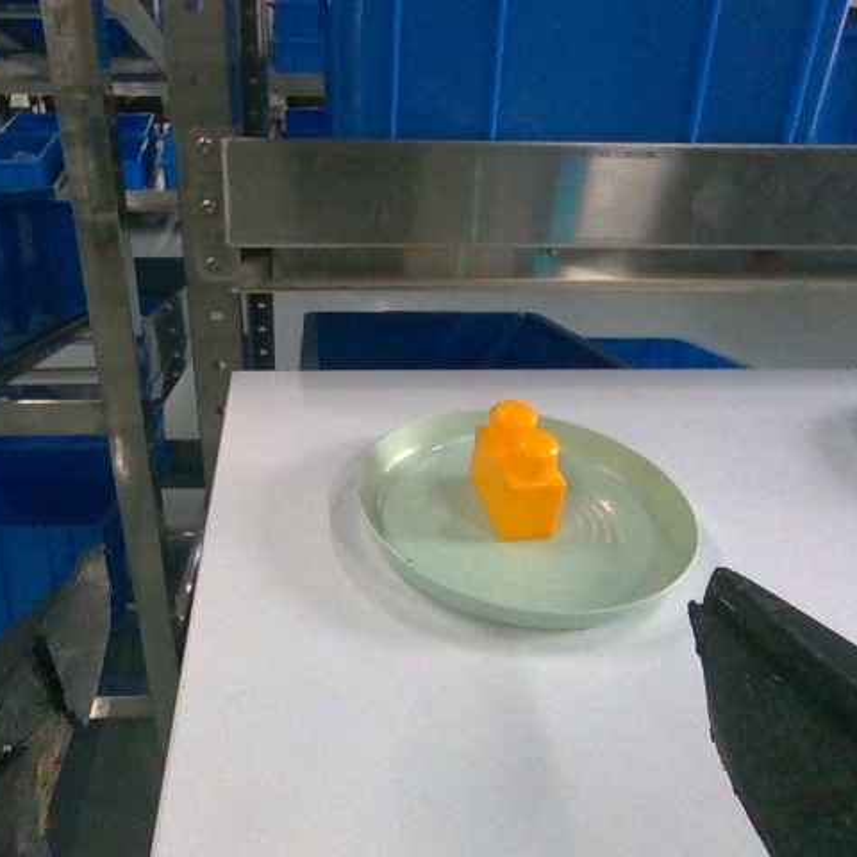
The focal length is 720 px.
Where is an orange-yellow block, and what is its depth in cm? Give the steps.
Position in the image: (515, 472)
Endpoints: (503, 401), (528, 538)
Size in pixels = sqrt((528 - 503)**2 + (538 - 401)**2) = 139 px
Real size ~ 7.5 cm
Distance from the camera = focal length * real size / size in pixels = 720 * 7.5 / 139 = 38.8 cm
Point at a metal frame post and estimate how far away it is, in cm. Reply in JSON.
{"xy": [81, 81], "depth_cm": 54.1}
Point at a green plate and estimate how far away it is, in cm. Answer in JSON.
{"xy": [625, 543], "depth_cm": 38.5}
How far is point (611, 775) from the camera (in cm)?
27.6
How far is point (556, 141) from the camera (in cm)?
46.8
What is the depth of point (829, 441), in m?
0.49
